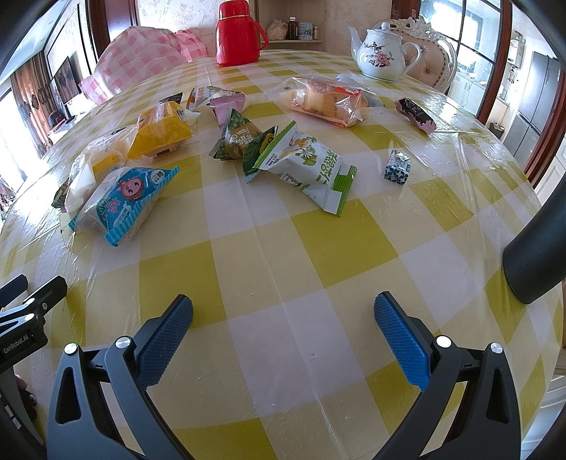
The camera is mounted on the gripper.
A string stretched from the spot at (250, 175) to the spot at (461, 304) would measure 190 mm.
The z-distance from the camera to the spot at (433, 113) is 308 mm.
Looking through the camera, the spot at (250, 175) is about 174 mm away.
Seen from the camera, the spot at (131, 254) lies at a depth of 133 mm.
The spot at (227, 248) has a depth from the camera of 137 mm.
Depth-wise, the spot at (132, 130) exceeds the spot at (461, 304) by 77 mm.
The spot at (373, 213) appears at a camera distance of 152 mm.
